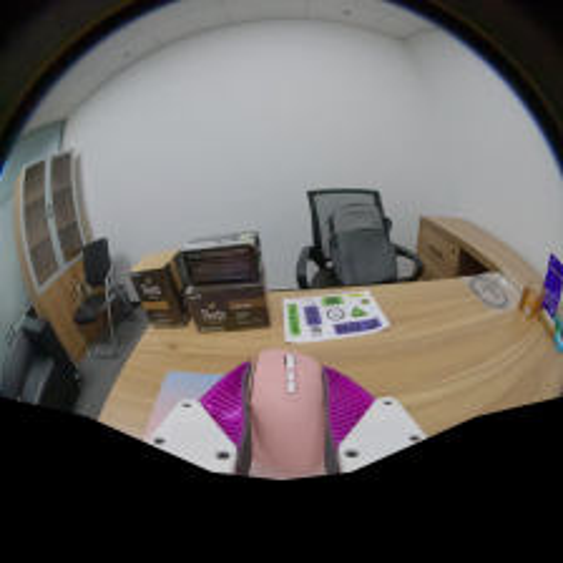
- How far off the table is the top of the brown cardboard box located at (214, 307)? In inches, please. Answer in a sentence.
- It reaches 3.9in.
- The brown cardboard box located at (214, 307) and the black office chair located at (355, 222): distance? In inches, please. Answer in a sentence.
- My estimate is 33.9in.
